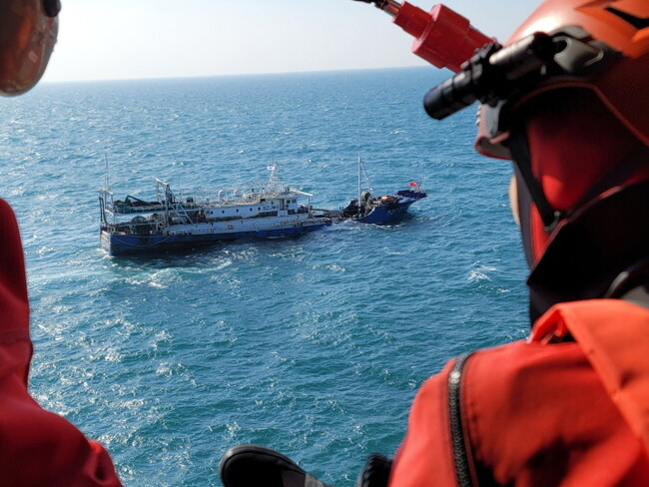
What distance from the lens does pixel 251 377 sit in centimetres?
3619

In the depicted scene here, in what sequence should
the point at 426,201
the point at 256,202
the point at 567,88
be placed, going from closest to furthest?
the point at 567,88 < the point at 256,202 < the point at 426,201

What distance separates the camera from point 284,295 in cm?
4794

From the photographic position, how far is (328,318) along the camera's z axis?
43.8m

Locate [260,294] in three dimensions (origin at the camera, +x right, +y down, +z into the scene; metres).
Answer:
(-4.57, 3.65, 48.06)

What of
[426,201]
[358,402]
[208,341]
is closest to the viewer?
[358,402]

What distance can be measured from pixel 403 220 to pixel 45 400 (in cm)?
4155

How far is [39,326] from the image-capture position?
43.9 metres

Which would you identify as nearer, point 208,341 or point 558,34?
point 558,34

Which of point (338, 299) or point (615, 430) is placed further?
point (338, 299)

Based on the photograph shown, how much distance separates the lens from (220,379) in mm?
35938

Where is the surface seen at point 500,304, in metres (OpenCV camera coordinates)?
(11.65, 4.06, 44.78)

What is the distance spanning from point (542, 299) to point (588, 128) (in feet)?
1.72

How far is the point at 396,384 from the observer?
1344 inches

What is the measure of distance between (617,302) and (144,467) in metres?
29.9

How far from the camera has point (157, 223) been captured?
59.1 m

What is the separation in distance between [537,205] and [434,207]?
7498 cm

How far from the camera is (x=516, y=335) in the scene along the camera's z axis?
129ft

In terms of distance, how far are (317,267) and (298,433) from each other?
23.9 m

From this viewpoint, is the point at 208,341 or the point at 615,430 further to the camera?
the point at 208,341

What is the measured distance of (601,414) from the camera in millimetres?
1381

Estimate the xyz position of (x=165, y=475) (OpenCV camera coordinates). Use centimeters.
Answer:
(-655, 955, 2788)

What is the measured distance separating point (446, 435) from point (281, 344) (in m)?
39.0
